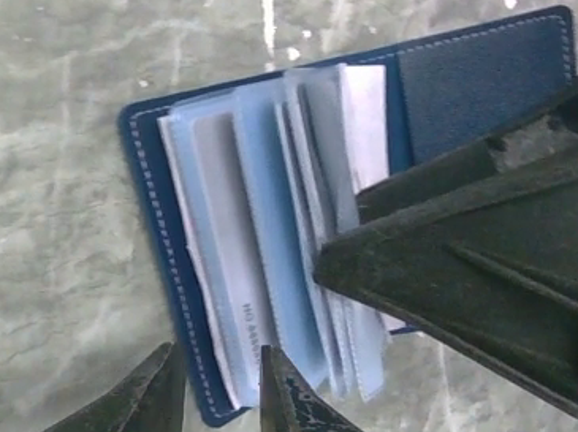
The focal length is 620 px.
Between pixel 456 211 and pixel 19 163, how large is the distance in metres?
0.114

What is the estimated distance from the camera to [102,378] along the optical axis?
180mm

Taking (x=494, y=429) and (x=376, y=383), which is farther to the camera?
(x=494, y=429)

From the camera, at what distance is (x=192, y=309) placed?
0.193m

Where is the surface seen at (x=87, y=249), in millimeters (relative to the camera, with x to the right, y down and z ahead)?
(-58, 10, 176)

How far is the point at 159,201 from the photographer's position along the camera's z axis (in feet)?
0.610

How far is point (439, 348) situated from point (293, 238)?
10.5 cm

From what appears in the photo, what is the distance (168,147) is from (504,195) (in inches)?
3.71

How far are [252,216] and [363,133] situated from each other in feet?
0.178

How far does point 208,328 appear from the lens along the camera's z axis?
0.643ft

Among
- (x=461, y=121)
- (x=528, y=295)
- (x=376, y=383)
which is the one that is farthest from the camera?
(x=461, y=121)

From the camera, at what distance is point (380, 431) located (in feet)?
0.805

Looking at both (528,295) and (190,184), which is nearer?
(528,295)

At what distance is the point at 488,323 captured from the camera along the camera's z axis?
15.7cm

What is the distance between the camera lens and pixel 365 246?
0.163m

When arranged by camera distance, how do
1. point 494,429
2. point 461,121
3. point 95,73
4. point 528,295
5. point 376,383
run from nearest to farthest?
1. point 528,295
2. point 95,73
3. point 376,383
4. point 461,121
5. point 494,429

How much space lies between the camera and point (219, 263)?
191 mm

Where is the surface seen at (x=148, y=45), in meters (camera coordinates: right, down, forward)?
(-0.041, -0.049, 0.184)

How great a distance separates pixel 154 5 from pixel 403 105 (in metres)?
0.092

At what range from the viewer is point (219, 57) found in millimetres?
197

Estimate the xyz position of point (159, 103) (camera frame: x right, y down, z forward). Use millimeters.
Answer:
(-39, -33, 186)

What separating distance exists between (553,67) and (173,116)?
0.144m
